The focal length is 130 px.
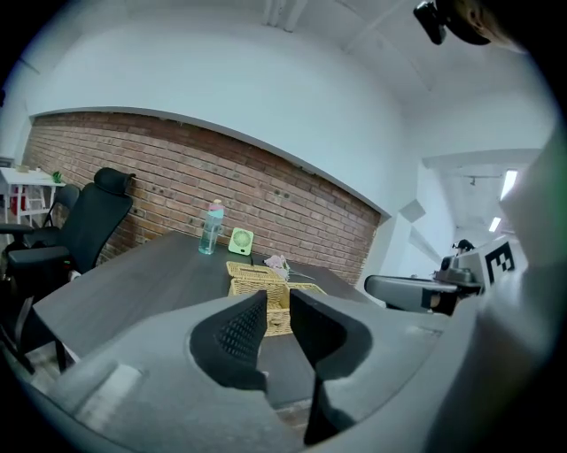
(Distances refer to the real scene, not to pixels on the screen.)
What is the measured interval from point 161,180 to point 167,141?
0.27 m

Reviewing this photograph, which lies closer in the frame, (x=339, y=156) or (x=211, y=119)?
(x=211, y=119)

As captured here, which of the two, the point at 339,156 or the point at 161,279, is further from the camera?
the point at 339,156

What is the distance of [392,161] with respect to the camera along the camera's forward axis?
3.467 feet

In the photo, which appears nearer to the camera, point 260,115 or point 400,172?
point 260,115

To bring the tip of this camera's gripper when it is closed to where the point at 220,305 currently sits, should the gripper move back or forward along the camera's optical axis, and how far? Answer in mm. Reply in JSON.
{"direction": "back", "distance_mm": 30}

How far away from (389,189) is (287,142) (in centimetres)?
108.5

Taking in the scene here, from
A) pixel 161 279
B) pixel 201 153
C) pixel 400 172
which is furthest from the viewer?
pixel 400 172

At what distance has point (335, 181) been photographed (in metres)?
0.93

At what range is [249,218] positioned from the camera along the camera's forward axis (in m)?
0.87

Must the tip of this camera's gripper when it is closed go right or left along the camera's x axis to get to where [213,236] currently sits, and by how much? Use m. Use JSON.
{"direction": "left", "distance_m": 0.350}

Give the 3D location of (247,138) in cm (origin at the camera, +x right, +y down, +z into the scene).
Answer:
(-20.4, -51.5, 70.5)

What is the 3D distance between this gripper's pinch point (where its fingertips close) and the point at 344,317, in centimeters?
5.7

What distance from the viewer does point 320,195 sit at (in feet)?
3.29

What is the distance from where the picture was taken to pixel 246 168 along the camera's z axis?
0.82 m

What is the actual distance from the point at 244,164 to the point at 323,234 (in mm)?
792

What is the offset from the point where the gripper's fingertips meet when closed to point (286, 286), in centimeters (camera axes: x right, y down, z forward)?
(0.7, 14.5, 29.5)

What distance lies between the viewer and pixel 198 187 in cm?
74.8

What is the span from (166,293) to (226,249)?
50.3cm

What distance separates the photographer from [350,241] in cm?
116.8

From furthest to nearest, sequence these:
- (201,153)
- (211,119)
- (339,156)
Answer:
(339,156) → (201,153) → (211,119)

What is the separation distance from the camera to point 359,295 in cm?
69.6

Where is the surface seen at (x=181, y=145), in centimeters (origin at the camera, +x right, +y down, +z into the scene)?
(-65.3, -51.4, 67.0)

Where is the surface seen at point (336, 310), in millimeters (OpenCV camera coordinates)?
(32, 50, 67)

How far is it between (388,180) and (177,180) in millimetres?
1741

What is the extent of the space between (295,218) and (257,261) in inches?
16.17

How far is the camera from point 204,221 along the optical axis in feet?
2.59
